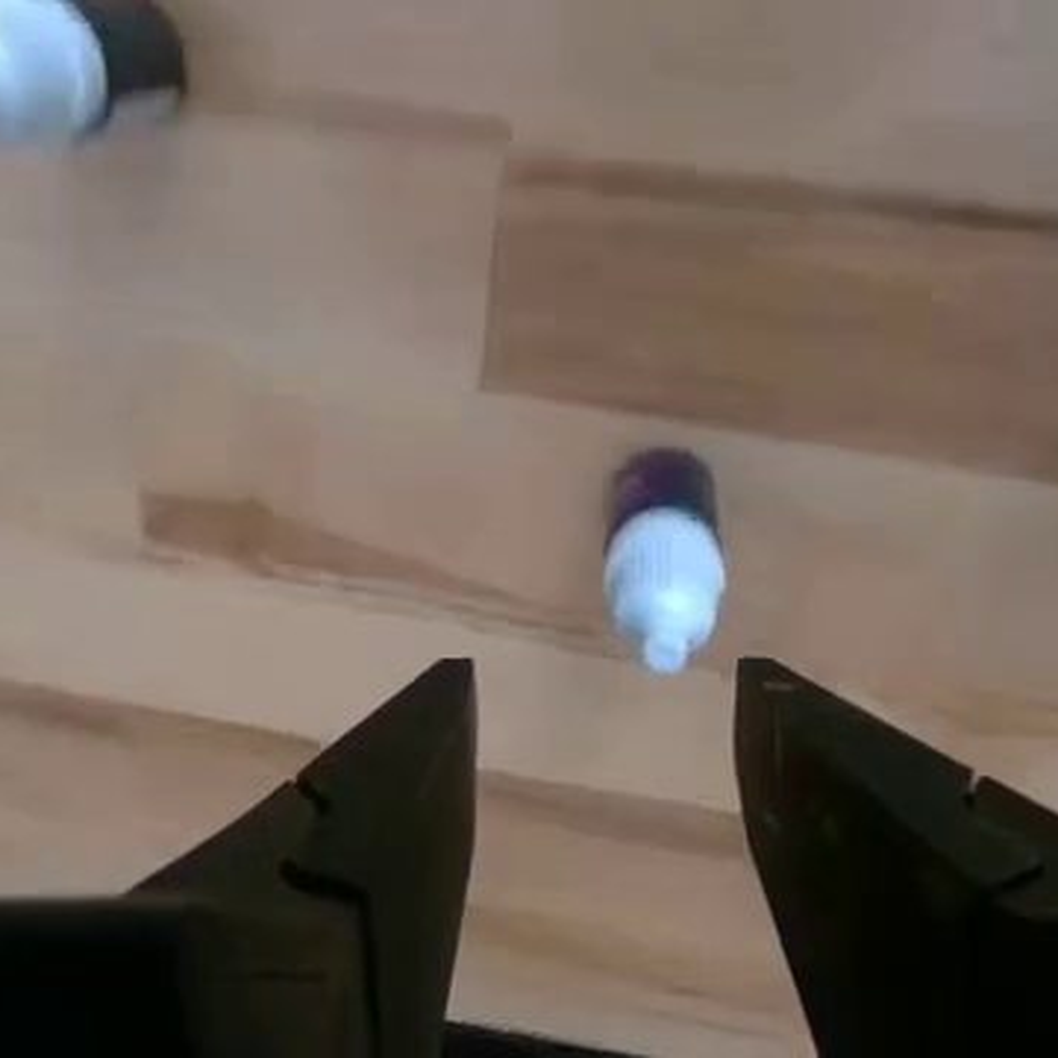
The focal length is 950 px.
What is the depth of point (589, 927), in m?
0.226
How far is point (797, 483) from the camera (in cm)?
16.2
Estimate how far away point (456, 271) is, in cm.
15.2
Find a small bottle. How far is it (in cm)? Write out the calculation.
Pixel: (662, 539)
Edge pixels: (606, 561), (721, 561)
Apparent span = 721 - 606 = 115 px
Real span: about 1.7 cm
Depth = focal length * real span / apparent span = 950 * 1.7 / 115 = 14.0 cm
